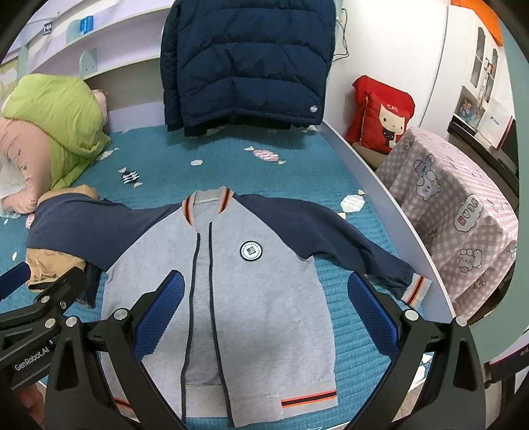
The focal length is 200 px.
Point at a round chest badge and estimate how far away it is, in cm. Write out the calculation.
Pixel: (250, 250)
Edge pixels: (240, 251), (262, 251)
Span in pixels = 262 - 240 = 22 px
Real span ~ 4.9 cm
Depth = focal length * real span / span in pixels = 200 * 4.9 / 22 = 44.5 cm
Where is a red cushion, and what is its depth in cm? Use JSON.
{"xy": [384, 123], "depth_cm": 84.8}
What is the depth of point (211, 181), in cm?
61.0
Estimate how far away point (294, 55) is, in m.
0.476
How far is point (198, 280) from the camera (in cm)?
38.6
